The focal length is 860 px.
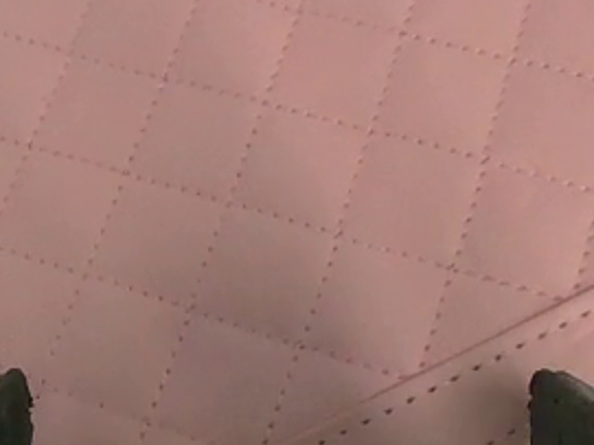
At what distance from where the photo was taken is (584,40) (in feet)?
0.596

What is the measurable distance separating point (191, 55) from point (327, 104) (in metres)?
0.033

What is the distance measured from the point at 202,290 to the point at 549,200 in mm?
71

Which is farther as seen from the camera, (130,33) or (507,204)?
(130,33)

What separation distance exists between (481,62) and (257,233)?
5.9 cm

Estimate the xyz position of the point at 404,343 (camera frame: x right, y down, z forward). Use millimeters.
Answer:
(21, 23, 165)

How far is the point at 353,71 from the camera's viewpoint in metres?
0.186

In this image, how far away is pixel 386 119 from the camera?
7.13 inches

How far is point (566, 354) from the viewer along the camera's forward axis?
160mm

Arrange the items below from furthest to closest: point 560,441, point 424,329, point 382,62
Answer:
point 382,62 → point 424,329 → point 560,441

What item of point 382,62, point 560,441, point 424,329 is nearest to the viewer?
point 560,441

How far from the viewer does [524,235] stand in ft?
0.554

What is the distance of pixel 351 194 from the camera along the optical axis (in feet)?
0.578

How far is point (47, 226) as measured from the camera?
181mm

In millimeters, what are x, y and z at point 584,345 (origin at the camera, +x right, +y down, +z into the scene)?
(54, 23, 160)

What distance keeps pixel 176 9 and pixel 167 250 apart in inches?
2.26

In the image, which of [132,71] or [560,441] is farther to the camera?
[132,71]

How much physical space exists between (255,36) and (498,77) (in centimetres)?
5.3

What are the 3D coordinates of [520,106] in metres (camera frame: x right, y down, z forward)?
(0.046, -0.024, 0.178)

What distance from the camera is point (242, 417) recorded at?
0.163m

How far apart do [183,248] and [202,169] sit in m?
0.018

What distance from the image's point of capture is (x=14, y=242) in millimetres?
181

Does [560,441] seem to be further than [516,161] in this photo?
No
